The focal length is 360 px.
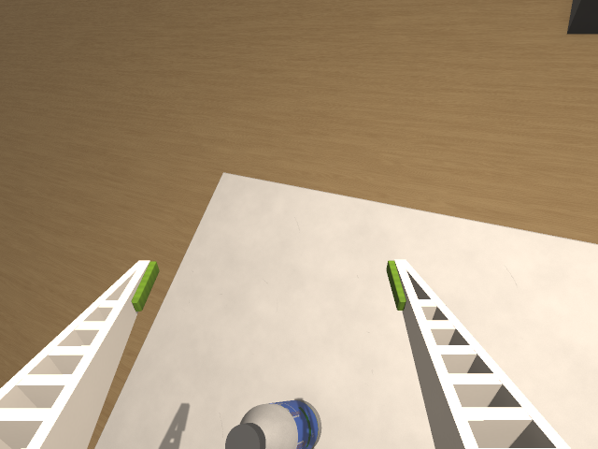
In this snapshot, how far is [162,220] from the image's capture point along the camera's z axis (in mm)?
1802

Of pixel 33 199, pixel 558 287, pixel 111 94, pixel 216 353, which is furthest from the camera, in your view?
pixel 111 94

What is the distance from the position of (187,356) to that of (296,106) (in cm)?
155.9

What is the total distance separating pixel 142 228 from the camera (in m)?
1.819

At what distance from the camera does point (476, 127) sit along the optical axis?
1.484 meters

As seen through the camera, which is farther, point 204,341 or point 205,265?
point 205,265

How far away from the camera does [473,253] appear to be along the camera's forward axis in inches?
16.94

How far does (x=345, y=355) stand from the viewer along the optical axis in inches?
16.87

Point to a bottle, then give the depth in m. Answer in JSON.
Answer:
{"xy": [277, 427], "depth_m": 0.311}

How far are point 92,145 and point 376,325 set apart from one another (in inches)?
91.55

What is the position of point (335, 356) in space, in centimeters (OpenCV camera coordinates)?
(4.4, 15.9, 43.1)

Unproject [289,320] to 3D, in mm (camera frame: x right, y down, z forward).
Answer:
(-13, 125, 466)

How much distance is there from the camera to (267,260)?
20.06 inches

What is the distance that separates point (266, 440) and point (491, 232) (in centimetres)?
33.9

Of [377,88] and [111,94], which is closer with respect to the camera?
[377,88]

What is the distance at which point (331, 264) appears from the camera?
18.85 inches

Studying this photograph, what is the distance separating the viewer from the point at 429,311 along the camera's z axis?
0.357ft

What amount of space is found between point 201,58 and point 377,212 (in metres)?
2.130
